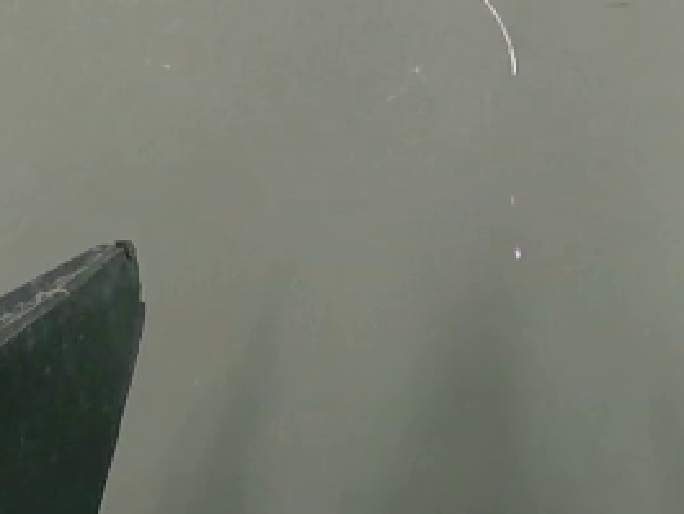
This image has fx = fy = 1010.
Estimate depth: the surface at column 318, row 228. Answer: About 10.2 inches
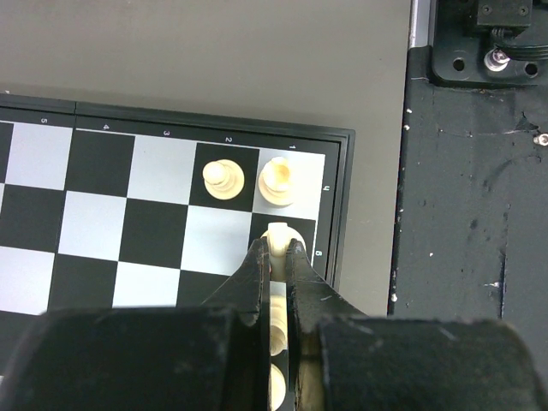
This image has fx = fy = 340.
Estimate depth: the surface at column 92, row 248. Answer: About 7.3 inches
